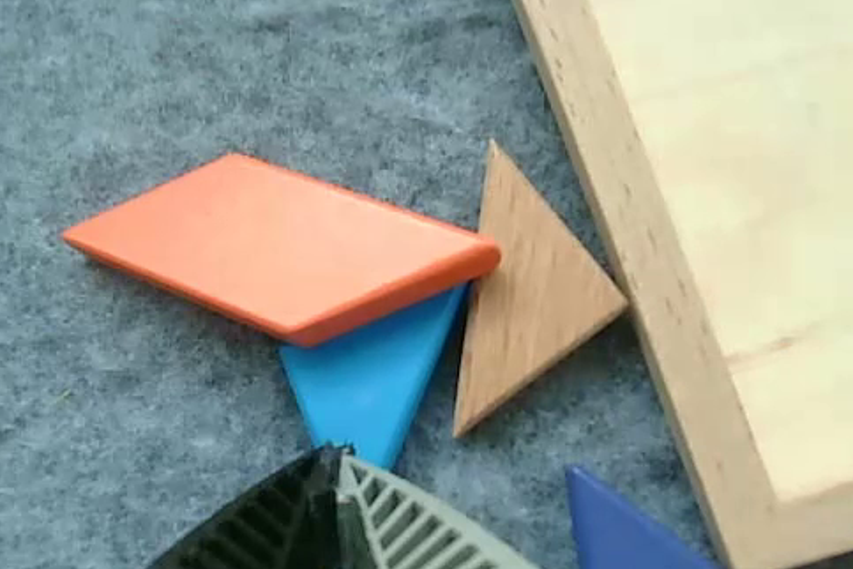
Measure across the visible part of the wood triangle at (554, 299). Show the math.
Real size ~ 2.3 cm
Edge pixels: (473, 289), (625, 308)
Size in pixels = sqrt((625 - 473)**2 + (308 - 289)**2) = 153 px
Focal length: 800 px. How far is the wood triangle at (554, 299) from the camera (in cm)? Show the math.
Depth = focal length * real size / size in pixels = 800 * 2.3 / 153 = 12.0 cm
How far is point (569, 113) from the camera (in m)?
0.126
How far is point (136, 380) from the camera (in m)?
0.139
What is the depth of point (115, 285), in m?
0.141
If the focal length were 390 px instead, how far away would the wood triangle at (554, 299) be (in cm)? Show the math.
Depth = focal length * real size / size in pixels = 390 * 2.3 / 153 = 5.9 cm
